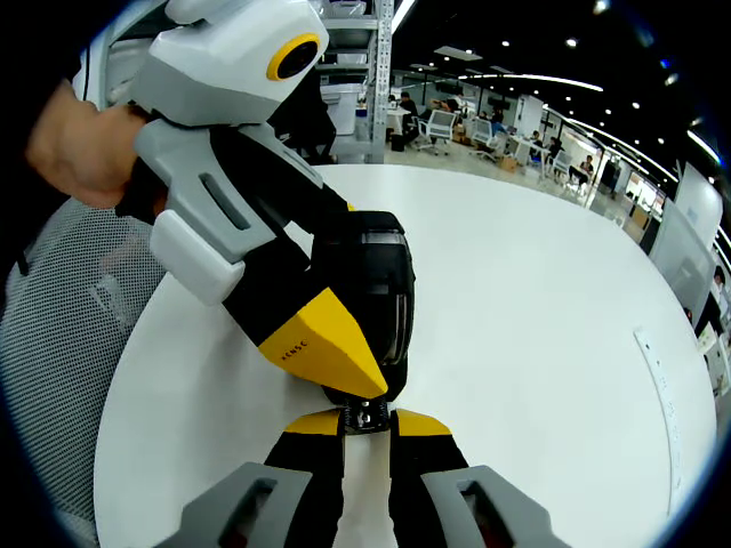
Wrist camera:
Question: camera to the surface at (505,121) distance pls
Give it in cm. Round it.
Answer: Depth: 369 cm.

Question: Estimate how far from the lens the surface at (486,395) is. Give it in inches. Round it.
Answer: The depth is 5 in.

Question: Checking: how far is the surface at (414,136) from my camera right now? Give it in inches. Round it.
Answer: The camera is 120 in from the surface at (414,136).

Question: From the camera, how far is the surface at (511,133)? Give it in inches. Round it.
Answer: It's 129 in away.

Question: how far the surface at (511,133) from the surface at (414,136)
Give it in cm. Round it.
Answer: approx 216 cm

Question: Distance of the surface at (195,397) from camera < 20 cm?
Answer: Yes.

